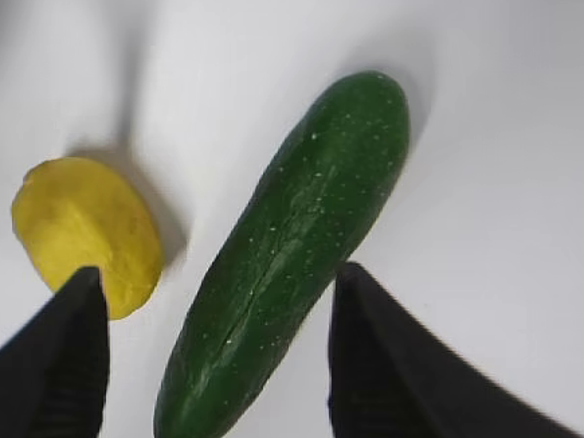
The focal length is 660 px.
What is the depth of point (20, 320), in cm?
30.7
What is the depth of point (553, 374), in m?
0.269
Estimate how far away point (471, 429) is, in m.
0.071
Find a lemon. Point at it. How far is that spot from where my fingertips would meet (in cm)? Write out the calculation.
Where the fingertips would meet: at (212, 310), depth: about 12.1 cm
Lemon: at (86, 230), depth: about 24.1 cm
Forward = object depth - fingertip depth = 24.1 - 12.1 = 12.0 cm
Right of the fingertips: about -4.7 cm
Down from the fingertips: about -0.4 cm
Distance = sqrt(forward^2 + right^2 + down^2) = sqrt(12.0^2 + (-4.7)^2 + (-0.4)^2) = 12.9 cm
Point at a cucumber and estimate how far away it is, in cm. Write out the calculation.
Location: (289, 251)
Edge pixels: (228, 236), (321, 294)
Apparent span = sqrt((321 - 228)^2 + (294 - 236)^2) = 110 px
Physical span: about 4.0 cm
Depth = focal length * physical span / apparent span = 660 * 4.0 / 110 = 24.0 cm
